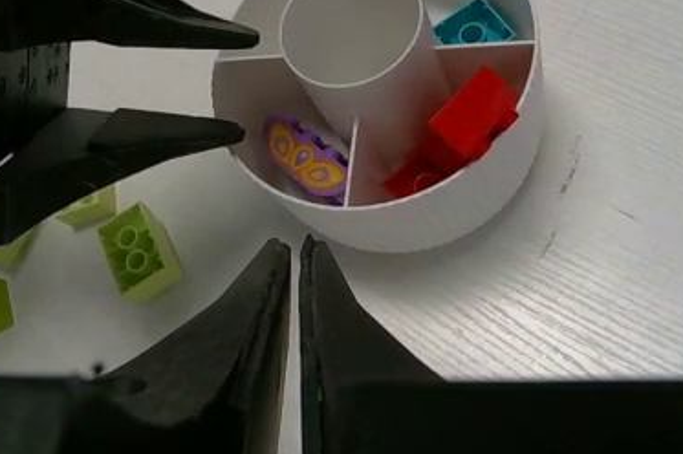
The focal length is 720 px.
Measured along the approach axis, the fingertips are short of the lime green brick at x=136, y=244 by 6 inches.
